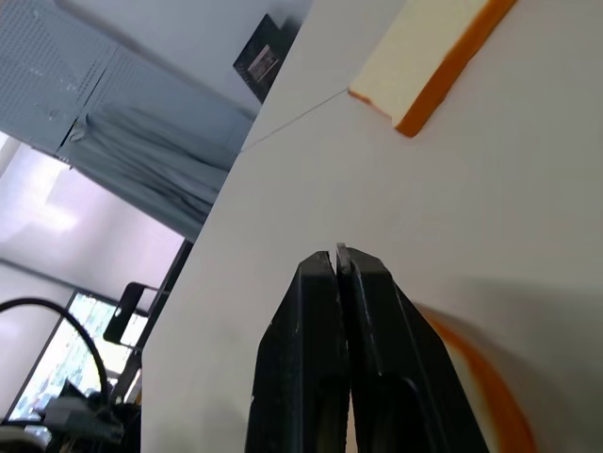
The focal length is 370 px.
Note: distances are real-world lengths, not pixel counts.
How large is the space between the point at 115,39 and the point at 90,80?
0.482 feet

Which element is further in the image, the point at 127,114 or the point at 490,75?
the point at 127,114

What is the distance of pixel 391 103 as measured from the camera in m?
0.204

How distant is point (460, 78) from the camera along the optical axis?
181mm

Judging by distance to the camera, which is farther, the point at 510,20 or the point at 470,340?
the point at 510,20

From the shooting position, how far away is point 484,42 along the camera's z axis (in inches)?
6.90

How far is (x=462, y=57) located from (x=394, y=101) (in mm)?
38

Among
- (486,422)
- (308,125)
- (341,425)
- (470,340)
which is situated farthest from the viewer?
(308,125)

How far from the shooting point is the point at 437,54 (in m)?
0.184

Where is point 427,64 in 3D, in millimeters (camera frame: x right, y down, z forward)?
(67, -82, 188)

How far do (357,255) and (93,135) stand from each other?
1266 mm

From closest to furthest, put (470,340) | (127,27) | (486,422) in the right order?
1. (486,422)
2. (470,340)
3. (127,27)

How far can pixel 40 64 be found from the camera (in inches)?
43.70

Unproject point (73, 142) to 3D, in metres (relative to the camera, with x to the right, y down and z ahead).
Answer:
(-0.685, -0.258, 1.144)

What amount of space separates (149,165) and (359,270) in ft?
3.782

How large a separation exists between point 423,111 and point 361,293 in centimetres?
14.6

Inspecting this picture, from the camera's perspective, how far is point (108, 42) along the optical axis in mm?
1124

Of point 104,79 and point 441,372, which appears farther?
point 104,79

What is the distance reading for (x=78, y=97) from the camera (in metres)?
1.141

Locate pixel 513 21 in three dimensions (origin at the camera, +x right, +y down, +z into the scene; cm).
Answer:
(9.7, -9.1, 16.4)

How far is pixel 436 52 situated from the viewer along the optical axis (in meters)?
0.185

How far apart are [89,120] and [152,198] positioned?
316mm

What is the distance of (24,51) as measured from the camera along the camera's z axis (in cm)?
109.7
